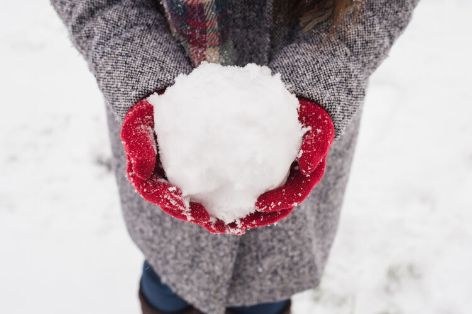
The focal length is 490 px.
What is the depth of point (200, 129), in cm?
41.8
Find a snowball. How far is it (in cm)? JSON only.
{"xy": [227, 136], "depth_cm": 41.7}
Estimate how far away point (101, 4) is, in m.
0.514
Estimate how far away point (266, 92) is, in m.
0.435
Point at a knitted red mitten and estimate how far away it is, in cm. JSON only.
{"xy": [152, 167], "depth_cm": 43.5}
